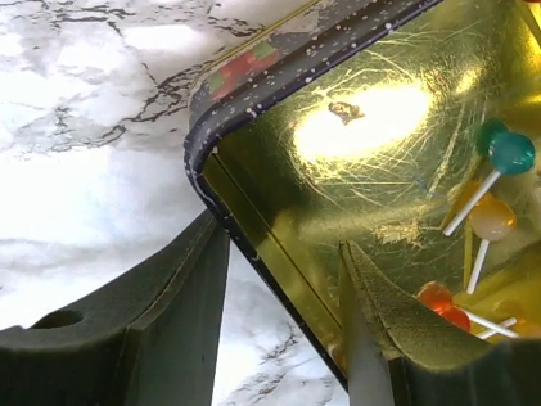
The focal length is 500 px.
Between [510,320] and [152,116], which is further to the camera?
[510,320]

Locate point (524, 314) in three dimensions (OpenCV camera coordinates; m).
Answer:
(0.100, 0.044, 0.191)

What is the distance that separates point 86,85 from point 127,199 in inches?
1.43

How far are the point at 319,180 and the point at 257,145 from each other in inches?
0.92

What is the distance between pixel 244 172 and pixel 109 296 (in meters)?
0.07

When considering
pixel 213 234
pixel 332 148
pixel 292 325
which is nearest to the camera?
pixel 213 234

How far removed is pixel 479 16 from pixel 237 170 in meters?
0.08

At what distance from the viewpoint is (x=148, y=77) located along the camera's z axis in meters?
0.14

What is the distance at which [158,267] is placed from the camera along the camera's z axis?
10.7cm

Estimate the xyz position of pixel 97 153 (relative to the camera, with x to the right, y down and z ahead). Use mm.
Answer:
(-50, -14, 149)

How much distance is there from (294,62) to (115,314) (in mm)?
60

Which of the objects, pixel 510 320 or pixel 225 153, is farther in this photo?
pixel 510 320

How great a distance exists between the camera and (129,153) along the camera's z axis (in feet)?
0.49

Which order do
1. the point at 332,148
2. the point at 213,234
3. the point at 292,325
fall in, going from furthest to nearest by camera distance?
the point at 292,325 → the point at 332,148 → the point at 213,234

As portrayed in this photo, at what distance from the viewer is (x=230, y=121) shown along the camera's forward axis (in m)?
0.10

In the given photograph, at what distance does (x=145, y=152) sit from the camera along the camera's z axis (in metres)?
0.15

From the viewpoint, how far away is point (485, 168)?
0.16m

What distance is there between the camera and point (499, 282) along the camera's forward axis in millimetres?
183

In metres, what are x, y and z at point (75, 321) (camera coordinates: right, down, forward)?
(-0.031, 0.019, 0.083)

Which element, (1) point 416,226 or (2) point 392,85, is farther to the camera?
(1) point 416,226

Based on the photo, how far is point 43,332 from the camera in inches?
2.95

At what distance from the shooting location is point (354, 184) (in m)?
0.16

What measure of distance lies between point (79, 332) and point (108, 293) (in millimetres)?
20
